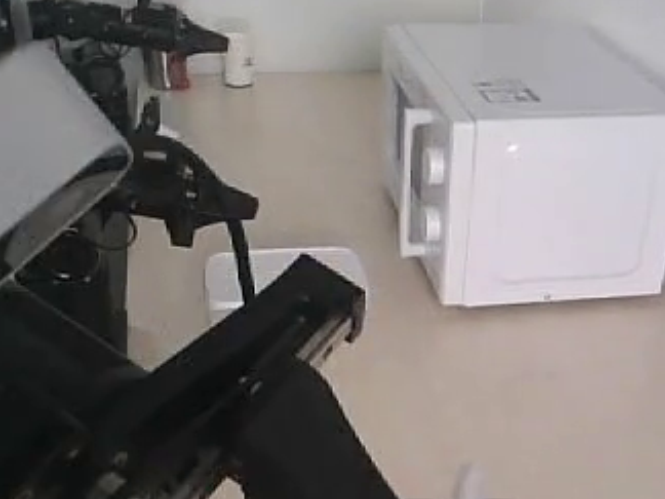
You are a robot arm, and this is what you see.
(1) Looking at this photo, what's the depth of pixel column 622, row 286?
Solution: 49.4 inches.
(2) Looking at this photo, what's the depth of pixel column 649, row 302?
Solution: 50.0 inches.
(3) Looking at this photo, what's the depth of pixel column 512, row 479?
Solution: 38.1 inches.
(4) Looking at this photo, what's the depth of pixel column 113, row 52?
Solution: 64.3 inches.
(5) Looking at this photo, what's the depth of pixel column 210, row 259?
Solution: 52.9 inches.
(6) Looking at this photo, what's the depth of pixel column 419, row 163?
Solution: 49.1 inches.
